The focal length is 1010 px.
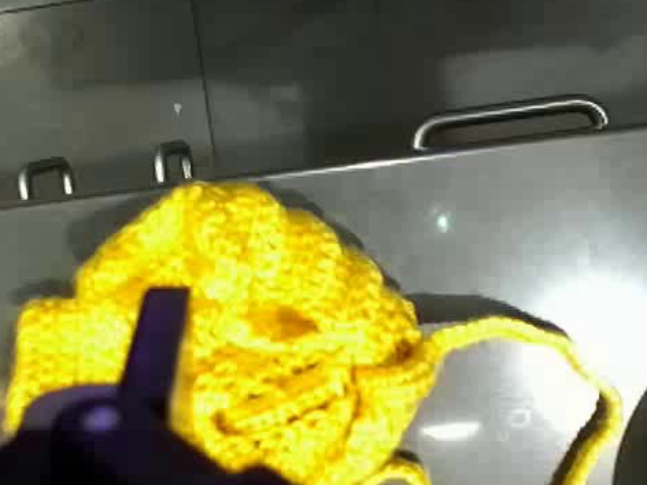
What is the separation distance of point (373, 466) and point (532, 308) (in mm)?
99

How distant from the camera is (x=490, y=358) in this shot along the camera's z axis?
1.452ft

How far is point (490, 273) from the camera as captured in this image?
0.439m

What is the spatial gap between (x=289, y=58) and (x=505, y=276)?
0.954m

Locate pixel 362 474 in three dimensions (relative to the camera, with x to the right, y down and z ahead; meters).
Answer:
(0.015, 0.093, 0.406)

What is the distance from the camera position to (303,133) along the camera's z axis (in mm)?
1360

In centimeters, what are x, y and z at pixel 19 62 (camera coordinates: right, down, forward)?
(-41.8, -24.8, 136.3)

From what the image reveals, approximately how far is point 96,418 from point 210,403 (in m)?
0.283

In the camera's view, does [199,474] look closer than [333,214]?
Yes

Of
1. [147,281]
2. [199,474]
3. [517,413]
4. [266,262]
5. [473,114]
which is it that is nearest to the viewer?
[199,474]

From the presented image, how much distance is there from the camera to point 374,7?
1334 millimetres

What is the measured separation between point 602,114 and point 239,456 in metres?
1.045

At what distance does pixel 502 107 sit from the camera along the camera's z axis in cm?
134.6

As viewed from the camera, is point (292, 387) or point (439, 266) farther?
point (439, 266)

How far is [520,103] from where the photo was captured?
1346 millimetres

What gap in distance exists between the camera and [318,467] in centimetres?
39.6

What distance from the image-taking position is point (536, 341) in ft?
1.430

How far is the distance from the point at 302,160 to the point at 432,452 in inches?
37.08

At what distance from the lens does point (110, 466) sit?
0.346 ft

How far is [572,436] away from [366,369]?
0.364 feet

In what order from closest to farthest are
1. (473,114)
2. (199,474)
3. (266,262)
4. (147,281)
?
1. (199,474)
2. (266,262)
3. (147,281)
4. (473,114)

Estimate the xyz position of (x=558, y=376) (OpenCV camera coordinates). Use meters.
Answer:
(0.102, 0.058, 0.442)
